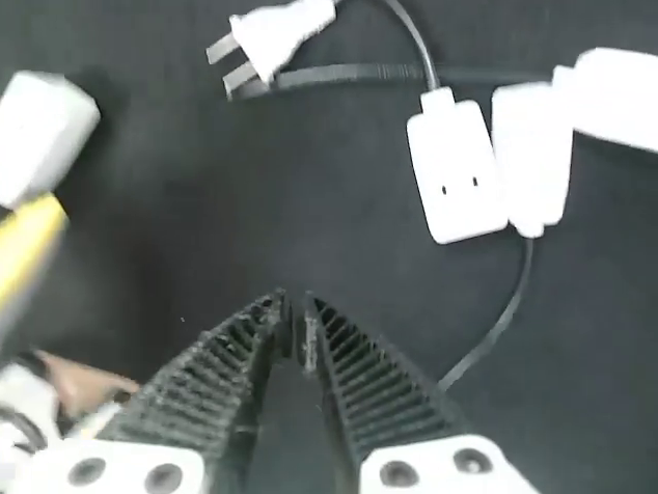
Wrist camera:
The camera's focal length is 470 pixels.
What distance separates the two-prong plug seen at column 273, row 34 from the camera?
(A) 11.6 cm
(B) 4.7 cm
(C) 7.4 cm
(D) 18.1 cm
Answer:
(D) 18.1 cm
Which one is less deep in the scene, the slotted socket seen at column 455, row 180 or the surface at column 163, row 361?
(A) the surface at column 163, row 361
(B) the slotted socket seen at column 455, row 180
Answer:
(B) the slotted socket seen at column 455, row 180
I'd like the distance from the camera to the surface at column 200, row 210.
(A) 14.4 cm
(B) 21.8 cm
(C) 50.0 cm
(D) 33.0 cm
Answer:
(B) 21.8 cm
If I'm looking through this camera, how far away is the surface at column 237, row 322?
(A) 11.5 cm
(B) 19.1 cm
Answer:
(A) 11.5 cm
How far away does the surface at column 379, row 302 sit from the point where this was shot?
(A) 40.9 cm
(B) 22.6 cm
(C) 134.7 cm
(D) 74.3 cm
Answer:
(B) 22.6 cm
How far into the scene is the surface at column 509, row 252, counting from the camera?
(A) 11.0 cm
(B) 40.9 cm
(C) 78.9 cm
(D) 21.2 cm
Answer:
(D) 21.2 cm
